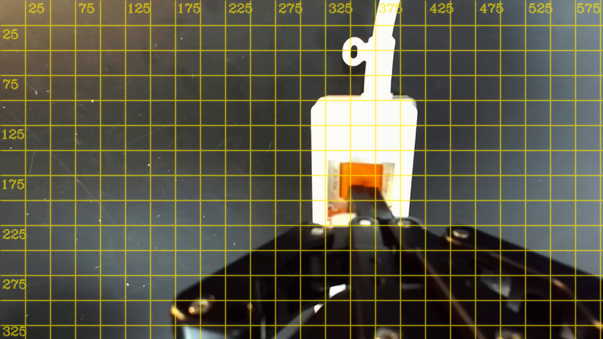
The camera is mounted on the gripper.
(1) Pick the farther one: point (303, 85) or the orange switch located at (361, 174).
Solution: Point (303, 85).
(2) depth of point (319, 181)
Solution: 0.180 m.
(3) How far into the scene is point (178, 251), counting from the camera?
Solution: 0.267 m.
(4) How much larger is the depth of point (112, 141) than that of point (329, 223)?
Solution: 0.060 m.
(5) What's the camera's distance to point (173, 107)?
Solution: 0.226 m.
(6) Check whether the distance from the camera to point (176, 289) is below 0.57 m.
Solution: Yep.
